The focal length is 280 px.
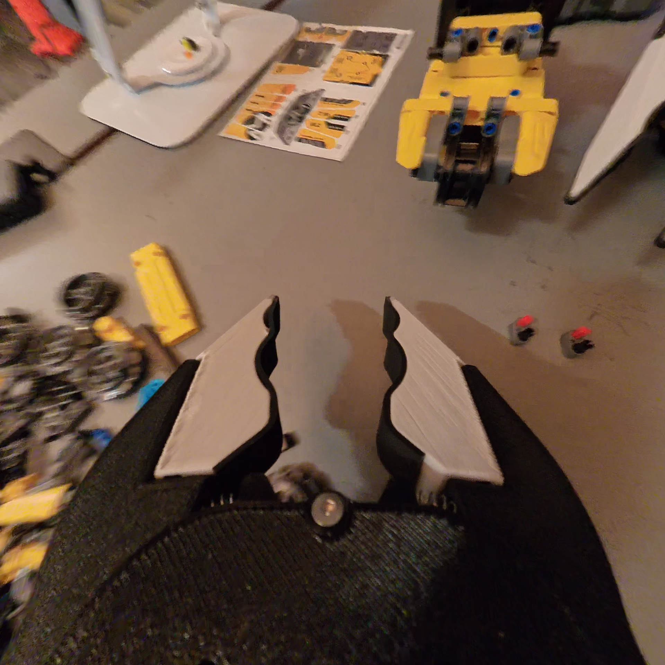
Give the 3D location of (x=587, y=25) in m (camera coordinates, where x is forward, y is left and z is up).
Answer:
(0.257, -0.235, 0.283)

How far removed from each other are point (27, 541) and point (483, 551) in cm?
23.4

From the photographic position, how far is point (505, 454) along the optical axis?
0.066 metres

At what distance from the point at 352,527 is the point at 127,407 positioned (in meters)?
0.192

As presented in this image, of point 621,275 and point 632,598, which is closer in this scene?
point 632,598

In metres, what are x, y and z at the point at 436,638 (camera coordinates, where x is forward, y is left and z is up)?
(0.038, -0.014, -0.042)

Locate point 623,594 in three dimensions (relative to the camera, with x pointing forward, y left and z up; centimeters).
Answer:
(12.2, -12.7, -11.5)

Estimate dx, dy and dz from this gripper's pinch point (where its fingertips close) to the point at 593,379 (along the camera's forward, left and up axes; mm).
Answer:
(1, -143, -40)

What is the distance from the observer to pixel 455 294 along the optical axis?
182mm

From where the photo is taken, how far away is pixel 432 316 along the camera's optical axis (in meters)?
0.179

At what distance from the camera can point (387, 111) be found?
0.251 m

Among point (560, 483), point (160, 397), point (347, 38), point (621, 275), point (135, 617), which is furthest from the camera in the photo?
point (347, 38)

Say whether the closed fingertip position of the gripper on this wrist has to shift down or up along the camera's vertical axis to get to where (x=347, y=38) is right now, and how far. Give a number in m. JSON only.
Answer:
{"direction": "up", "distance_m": 0.299}

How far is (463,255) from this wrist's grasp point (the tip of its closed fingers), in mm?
104

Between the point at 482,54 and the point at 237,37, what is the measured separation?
32.5 cm

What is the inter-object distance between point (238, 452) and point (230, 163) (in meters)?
0.270

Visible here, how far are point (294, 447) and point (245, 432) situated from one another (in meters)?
0.100

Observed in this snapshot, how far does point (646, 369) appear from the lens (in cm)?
15.2

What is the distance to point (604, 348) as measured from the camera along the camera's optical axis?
0.158 metres

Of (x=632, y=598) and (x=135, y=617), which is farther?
(x=632, y=598)

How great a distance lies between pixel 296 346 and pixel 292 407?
39mm

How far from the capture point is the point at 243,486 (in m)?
0.065

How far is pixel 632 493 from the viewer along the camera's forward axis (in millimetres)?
134

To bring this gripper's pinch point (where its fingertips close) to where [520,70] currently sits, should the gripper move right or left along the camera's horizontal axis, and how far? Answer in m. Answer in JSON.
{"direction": "right", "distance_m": 0.092}

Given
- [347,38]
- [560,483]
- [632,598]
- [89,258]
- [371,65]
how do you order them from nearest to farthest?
1. [560,483]
2. [632,598]
3. [89,258]
4. [371,65]
5. [347,38]

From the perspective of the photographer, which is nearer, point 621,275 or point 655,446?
point 655,446

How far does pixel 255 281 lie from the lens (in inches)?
8.06
